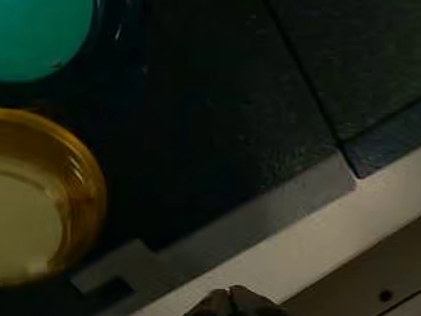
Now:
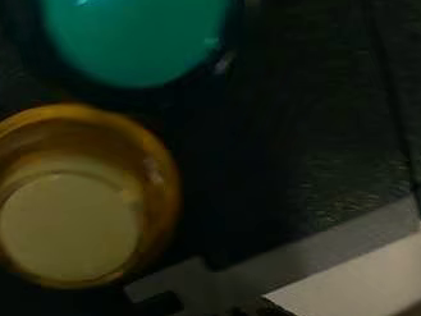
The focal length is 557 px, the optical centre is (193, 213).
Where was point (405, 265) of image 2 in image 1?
[319, 230]
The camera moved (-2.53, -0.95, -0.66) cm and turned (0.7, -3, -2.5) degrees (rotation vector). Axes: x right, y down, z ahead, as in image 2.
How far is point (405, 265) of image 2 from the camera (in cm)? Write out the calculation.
In image 1: (319, 230)
Lens distortion: small
Corrected for the turn = (319, 230) rotated by (-0.7, 3, 2.5) degrees = (349, 243)
Parallax in x = 349 - 405 = -56 px
Pixels from centre = 349 - 193 = 156 px
Depth = (focal length * move right - pixels from centre * move ahead) / parallax = (557 * (-2.53) - 156 * (-0.66)) / (-56) = (-1409.21 - (-102.96)) / (-56) = -1306.25 / (-56) = 23.3 cm
